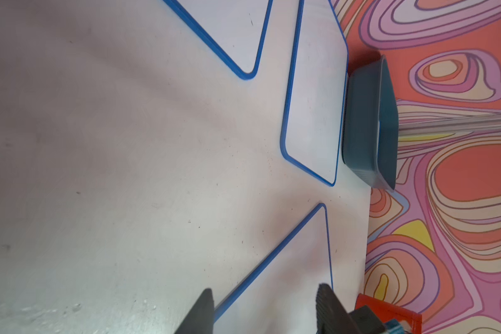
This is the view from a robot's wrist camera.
To bring the jaws onto the blue-edged rectangular whiteboard located at x=228, y=21 vertically in the wrist view, the gripper should travel 125 millimetres up.
The blue-edged rectangular whiteboard located at x=228, y=21 is positioned to the gripper's left.
To center on the teal storage box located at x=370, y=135, the arm must translate right.
In the gripper's forward direction, the gap from the tips to the blue-edged rectangular whiteboard located at x=228, y=21 measures 177 millimetres.
